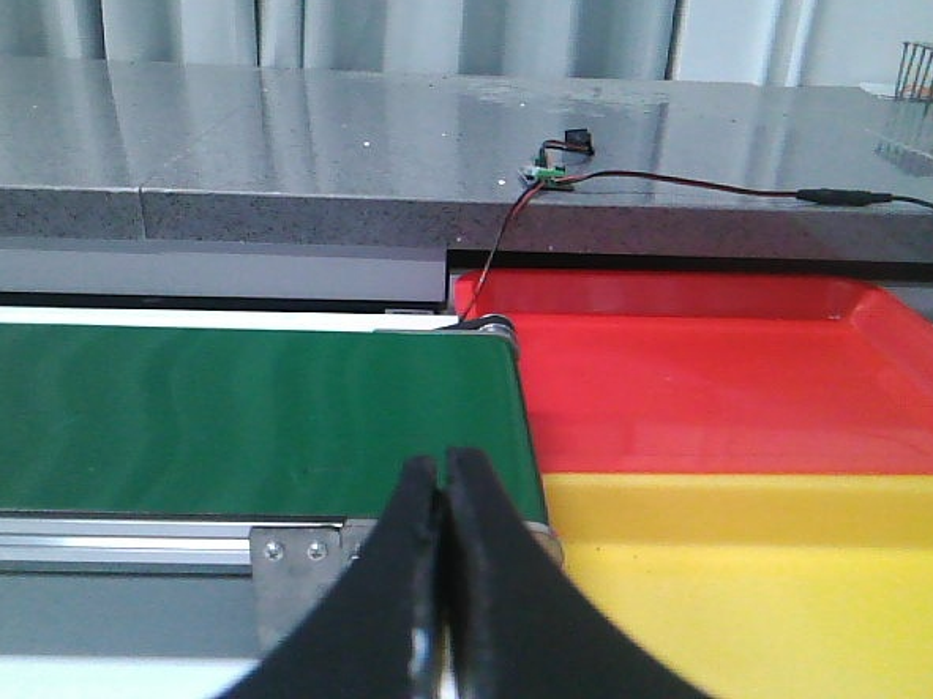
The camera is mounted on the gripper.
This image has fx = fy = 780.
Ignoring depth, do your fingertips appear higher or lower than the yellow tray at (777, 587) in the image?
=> In the image, the fingertips appear higher than the yellow tray at (777, 587).
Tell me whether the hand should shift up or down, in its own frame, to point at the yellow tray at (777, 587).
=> You'd move down.
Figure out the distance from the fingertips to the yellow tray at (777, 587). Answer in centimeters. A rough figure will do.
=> Approximately 30 centimeters.
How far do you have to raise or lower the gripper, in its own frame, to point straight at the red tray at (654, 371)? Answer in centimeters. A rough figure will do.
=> It's 16 centimeters down.
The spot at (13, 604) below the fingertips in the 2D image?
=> Yes.
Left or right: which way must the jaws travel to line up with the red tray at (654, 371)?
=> Pretty sure it's right.
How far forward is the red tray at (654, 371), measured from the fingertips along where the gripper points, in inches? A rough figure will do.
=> 15 inches.
